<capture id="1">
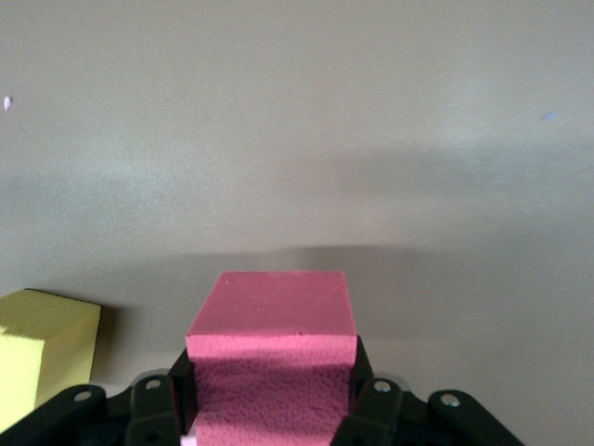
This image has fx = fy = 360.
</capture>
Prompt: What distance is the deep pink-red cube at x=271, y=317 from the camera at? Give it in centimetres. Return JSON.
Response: {"value_cm": 14}

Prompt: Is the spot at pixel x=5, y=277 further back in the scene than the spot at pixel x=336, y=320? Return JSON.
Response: {"value": true}

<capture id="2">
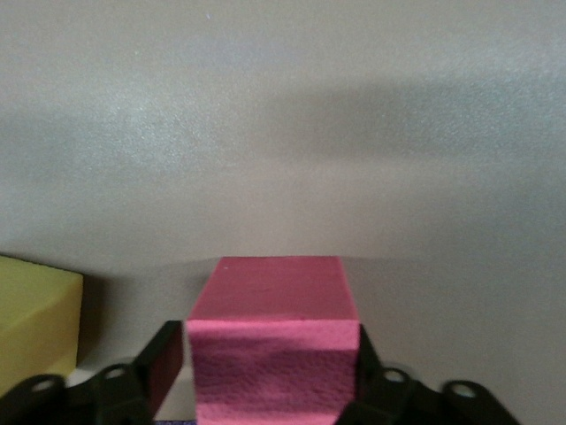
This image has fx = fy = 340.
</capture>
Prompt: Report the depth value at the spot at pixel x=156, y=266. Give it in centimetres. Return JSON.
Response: {"value_cm": 18}

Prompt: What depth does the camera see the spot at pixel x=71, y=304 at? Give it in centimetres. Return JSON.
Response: {"value_cm": 18}

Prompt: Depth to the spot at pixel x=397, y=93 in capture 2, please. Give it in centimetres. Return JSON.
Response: {"value_cm": 15}

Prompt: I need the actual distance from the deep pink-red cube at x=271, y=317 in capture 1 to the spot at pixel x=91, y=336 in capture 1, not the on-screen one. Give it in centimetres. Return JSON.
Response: {"value_cm": 18}

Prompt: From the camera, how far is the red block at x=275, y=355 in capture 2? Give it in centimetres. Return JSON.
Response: {"value_cm": 12}

